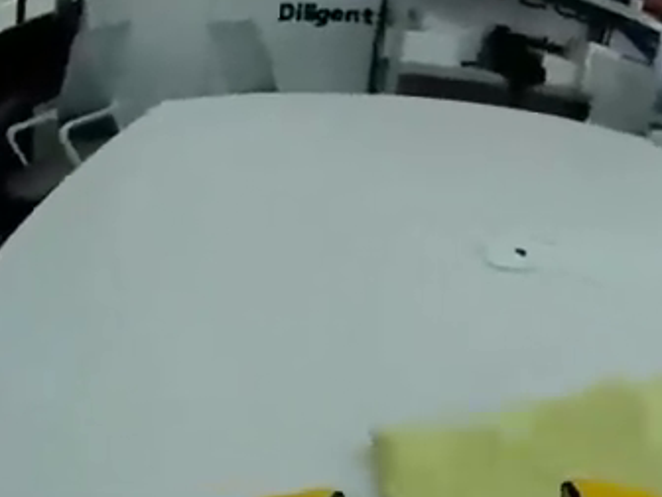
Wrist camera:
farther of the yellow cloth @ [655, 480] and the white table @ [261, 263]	white table
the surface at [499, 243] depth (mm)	319
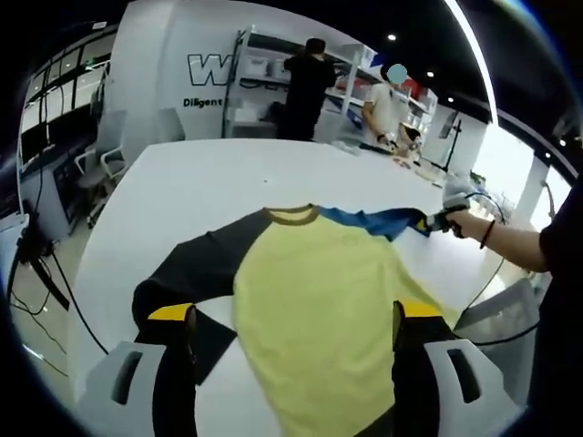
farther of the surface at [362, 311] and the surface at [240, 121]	surface at [240, 121]
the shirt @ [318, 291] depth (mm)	273
